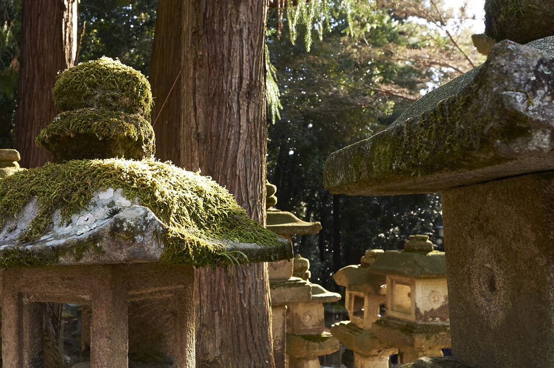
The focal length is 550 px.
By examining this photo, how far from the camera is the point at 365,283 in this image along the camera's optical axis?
295 inches

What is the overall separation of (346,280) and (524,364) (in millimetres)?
6325

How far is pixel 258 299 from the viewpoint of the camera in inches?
132

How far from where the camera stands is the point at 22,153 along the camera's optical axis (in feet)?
17.4

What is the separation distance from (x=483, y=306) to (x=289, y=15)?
3.85 meters

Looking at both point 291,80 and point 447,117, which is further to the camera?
point 291,80

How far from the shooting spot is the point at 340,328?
7.65 metres

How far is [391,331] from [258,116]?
4.09 m

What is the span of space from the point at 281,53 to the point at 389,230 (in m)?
6.23

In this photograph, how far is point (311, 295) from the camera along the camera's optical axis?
7.30m

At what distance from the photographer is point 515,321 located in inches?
66.7

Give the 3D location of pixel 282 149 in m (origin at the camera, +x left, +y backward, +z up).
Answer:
(-0.06, -15.51, 0.93)

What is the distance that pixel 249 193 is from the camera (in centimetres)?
337

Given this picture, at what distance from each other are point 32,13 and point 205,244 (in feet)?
16.4

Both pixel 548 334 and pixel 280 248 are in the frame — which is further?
pixel 280 248

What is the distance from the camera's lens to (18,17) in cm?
890

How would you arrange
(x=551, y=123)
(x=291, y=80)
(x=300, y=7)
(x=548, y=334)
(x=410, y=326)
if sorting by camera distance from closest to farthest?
(x=551, y=123) < (x=548, y=334) < (x=300, y=7) < (x=410, y=326) < (x=291, y=80)

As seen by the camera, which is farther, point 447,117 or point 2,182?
point 2,182

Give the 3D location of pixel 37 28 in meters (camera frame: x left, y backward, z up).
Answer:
(2.51, -5.51, 1.63)

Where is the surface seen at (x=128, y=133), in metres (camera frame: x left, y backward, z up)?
(0.51, -1.84, 0.17)

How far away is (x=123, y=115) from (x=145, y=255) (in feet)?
2.30

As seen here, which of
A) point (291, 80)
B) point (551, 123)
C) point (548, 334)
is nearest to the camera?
point (551, 123)

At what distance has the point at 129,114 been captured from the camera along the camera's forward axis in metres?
1.94
